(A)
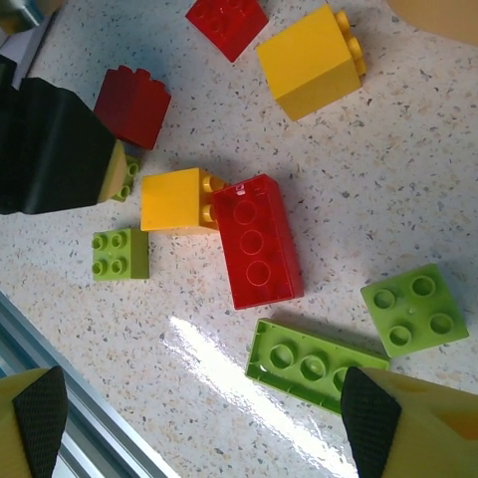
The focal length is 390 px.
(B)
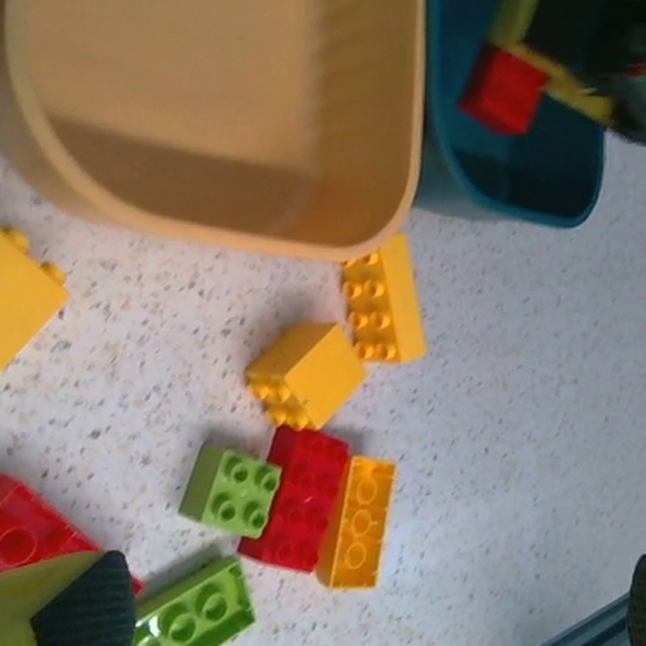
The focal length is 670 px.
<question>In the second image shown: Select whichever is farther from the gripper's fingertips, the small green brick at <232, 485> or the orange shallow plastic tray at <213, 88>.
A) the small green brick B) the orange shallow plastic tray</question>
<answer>B</answer>
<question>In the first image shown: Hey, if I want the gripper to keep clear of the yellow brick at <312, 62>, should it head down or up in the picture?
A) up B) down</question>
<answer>B</answer>
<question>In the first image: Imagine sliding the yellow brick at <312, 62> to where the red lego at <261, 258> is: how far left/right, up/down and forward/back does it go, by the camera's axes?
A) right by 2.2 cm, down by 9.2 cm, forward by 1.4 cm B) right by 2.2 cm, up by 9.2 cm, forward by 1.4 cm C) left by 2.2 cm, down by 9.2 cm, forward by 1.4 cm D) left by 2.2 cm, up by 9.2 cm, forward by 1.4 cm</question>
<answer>C</answer>
